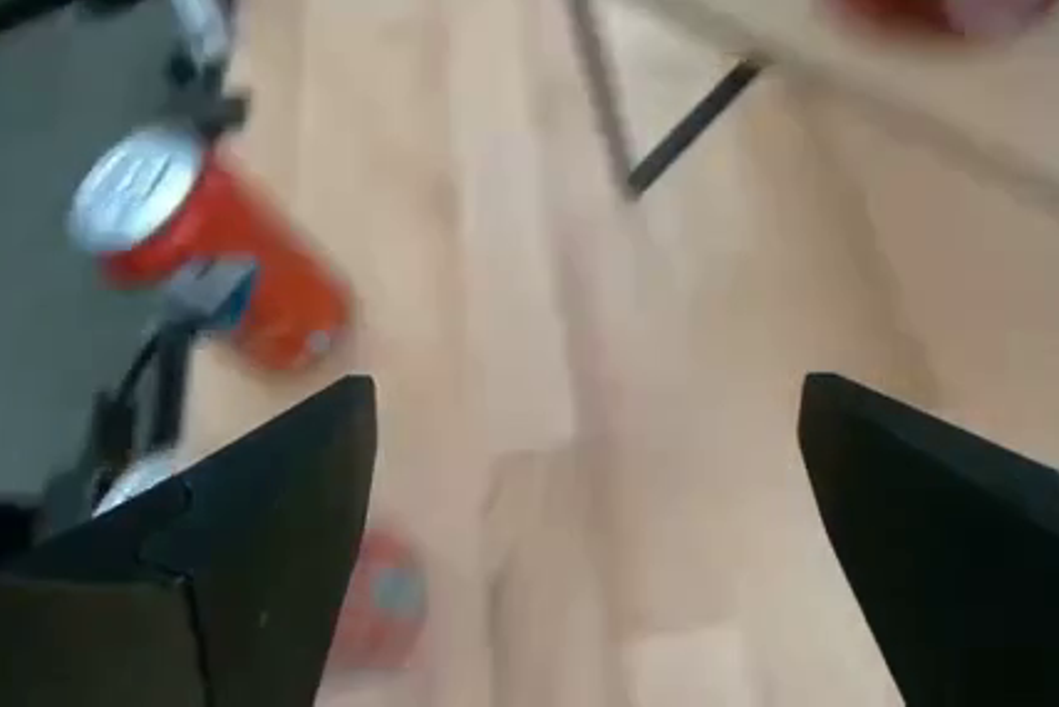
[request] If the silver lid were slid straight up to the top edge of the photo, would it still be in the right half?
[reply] no
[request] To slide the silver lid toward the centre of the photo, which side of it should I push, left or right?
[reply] left
